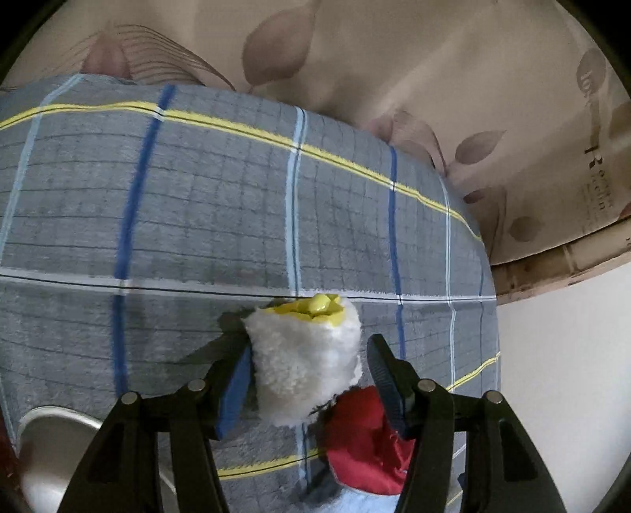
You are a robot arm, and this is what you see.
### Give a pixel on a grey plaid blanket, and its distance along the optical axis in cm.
(197,216), 12.4 centimetres

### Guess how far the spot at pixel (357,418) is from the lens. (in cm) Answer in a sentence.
The depth is 12.6 centimetres.

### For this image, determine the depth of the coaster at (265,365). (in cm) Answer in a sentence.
This image doesn't seem to have a coaster in it.

